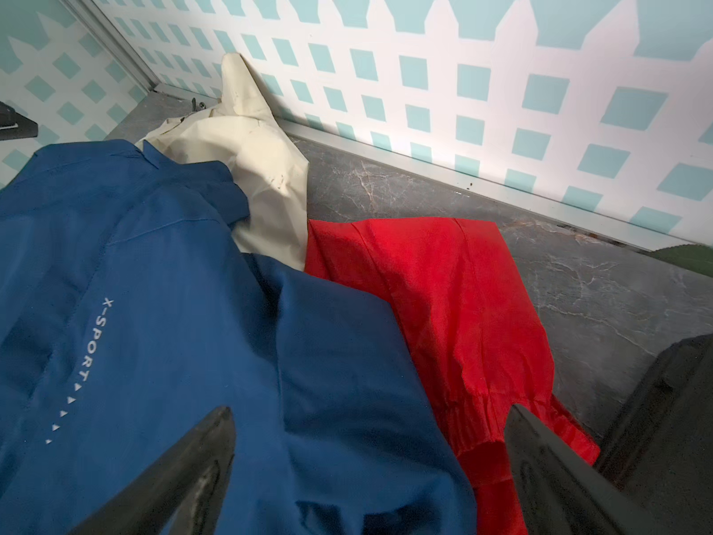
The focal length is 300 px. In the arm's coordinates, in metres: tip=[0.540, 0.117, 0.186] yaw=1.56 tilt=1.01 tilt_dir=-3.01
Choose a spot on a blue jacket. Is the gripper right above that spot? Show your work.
Blue jacket: pixel (119, 324)
Where the gripper would land: (398, 436)
Gap right in the picture ≈ -0.201 m
Gap up in the picture ≈ 0.065 m
Picture right, in the arm's axes = (cos(yaw), sin(yaw)) = (cos(1.56), sin(1.56)) = (0.011, 1.000)
Picture up, in the arm's axes = (-sin(yaw), cos(yaw)) = (-1.000, 0.011)
Move = gap right × picture right + gap up × picture up = -0.201 × (0.011, 1.000) + 0.065 × (-1.000, 0.011) = (-0.067, -0.200) m
Goal = tip + move = (0.540, 0.117) + (-0.067, -0.200) = (0.473, -0.083) m
Distance to move = √((-0.067)² + (-0.200)²) = 0.211 m
Lined up (within 0.02 m)? 0.211 ≥ 0.02, so no
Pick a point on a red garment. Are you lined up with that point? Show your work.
Red garment: pixel (437, 264)
Where the gripper would land: (398, 436)
Gap right in the picture ≈ 0.029 m
Gap up in the picture ≈ 0.117 m
Picture right, in the arm's axes = (cos(yaw), sin(yaw)) = (cos(1.56), sin(1.56)) = (0.011, 1.000)
Picture up, in the arm's axes = (-sin(yaw), cos(yaw)) = (-1.000, 0.011)
Move = gap right × picture right + gap up × picture up = 0.029 × (0.011, 1.000) + 0.117 × (-1.000, 0.011) = (-0.117, 0.030) m
Goal = tip + move = (0.540, 0.117) + (-0.117, 0.030) = (0.423, 0.147) m
Distance to move = √((-0.117)² + 0.030²) = 0.121 m
Lined up (within 0.02 m)? 0.121 ≥ 0.02, so no
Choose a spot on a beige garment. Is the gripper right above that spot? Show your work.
Beige garment: pixel (232, 132)
Where the gripper would land: (398, 436)
Gap right in the picture ≈ -0.213 m
Gap up in the picture ≈ 0.324 m
Picture right, in the arm's axes = (cos(yaw), sin(yaw)) = (cos(1.56), sin(1.56)) = (0.011, 1.000)
Picture up, in the arm's axes = (-sin(yaw), cos(yaw)) = (-1.000, 0.011)
Move = gap right × picture right + gap up × picture up = -0.213 × (0.011, 1.000) + 0.324 × (-1.000, 0.011) = (-0.326, -0.209) m
Goal = tip + move = (0.540, 0.117) + (-0.326, -0.209) = (0.214, -0.092) m
Distance to move = √((-0.326)² + (-0.209)²) = 0.387 m
Lined up (within 0.02 m)? 0.387 ≥ 0.02, so no
